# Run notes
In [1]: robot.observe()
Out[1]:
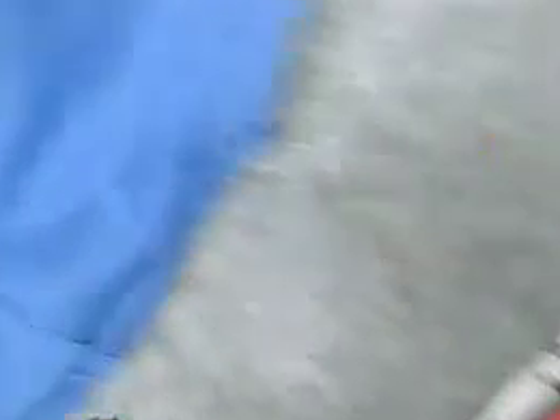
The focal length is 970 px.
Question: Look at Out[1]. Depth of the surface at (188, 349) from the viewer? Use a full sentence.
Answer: The surface at (188, 349) has a depth from the camera of 0.285 metres.

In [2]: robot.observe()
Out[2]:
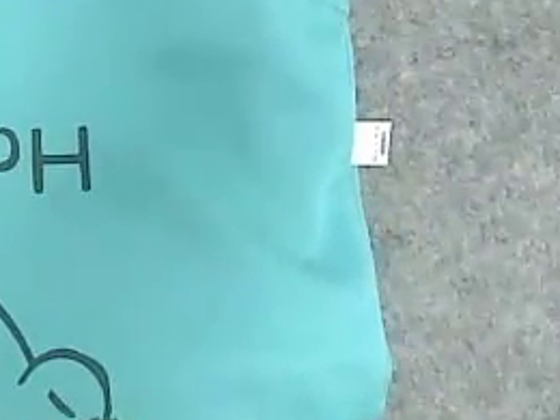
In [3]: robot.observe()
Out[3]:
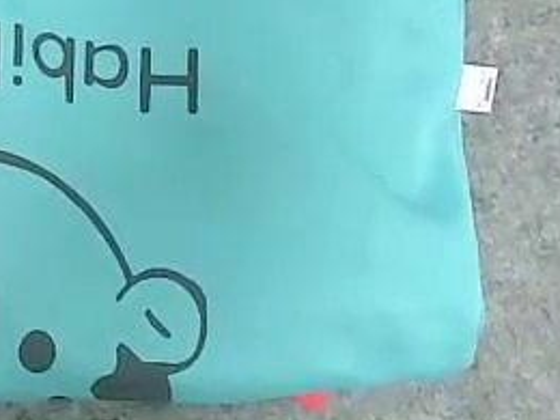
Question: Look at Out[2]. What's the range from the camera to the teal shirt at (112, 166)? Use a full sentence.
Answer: The z-distance from the camera to the teal shirt at (112, 166) is 0.276 metres.

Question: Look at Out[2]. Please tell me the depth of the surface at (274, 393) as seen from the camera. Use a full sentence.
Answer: Relative to the camera, the surface at (274, 393) sits at a depth of 0.280 metres.

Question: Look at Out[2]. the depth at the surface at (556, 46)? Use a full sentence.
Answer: From where the picture was taken, the surface at (556, 46) is about 0.430 metres away.

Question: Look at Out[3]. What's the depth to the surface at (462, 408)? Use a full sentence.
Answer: The surface at (462, 408) is at a depth of 0.360 metres.

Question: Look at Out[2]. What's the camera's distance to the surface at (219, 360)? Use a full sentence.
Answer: The range from the camera to the surface at (219, 360) is 0.275 metres.

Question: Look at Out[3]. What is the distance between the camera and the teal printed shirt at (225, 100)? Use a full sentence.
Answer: The teal printed shirt at (225, 100) appears at a camera distance of 0.279 metres.

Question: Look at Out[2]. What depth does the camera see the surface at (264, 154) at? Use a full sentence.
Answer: The camera sees the surface at (264, 154) at a depth of 0.288 metres.

